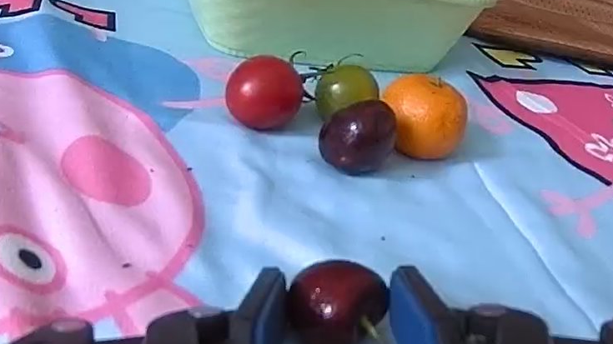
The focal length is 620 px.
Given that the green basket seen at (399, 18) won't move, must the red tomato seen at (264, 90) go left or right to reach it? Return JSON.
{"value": "right"}
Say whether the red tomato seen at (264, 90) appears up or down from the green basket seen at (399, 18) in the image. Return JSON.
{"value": "down"}
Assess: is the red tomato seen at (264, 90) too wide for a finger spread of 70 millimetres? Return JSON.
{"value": false}
